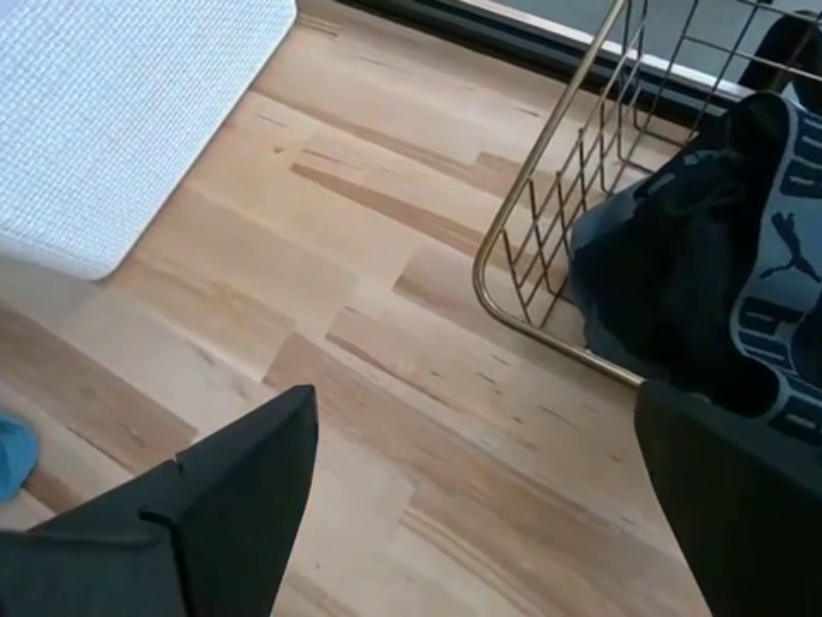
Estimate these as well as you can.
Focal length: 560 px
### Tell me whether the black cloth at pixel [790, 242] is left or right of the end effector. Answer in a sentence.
Relative to the end effector, the black cloth at pixel [790, 242] falls on the right.

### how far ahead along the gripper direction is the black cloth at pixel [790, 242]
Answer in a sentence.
Ignoring sideways offset, the black cloth at pixel [790, 242] is ahead of the fingertips along the tool axis by 123 mm.

